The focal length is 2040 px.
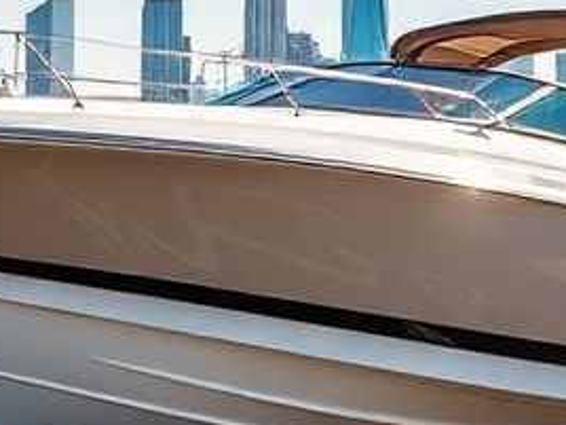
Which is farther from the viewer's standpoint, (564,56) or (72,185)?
(564,56)

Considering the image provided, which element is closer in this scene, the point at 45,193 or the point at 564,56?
the point at 45,193

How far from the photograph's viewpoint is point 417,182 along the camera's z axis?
362 inches

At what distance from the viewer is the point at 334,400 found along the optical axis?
940 cm

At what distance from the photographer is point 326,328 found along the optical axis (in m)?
9.24

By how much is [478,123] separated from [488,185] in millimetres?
455

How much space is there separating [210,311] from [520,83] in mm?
2318

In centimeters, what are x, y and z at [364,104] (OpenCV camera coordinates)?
(39, -51, 972)

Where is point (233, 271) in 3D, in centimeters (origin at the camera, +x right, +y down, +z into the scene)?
(-22, 26, 901)

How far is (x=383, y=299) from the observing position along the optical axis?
30.7 ft

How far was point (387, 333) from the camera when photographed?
30.9 ft

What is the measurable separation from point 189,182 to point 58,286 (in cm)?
73

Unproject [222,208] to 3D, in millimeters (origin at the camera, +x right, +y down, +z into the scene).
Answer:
(-261, -18, 8849)

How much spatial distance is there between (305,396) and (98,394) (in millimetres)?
947

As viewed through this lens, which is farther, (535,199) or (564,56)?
(564,56)

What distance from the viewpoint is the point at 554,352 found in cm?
997

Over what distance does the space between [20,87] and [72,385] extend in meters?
1.34

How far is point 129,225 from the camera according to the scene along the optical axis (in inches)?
345

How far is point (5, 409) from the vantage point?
30.3 ft

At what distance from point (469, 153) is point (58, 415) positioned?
2255 millimetres

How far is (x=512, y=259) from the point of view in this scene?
9.57m
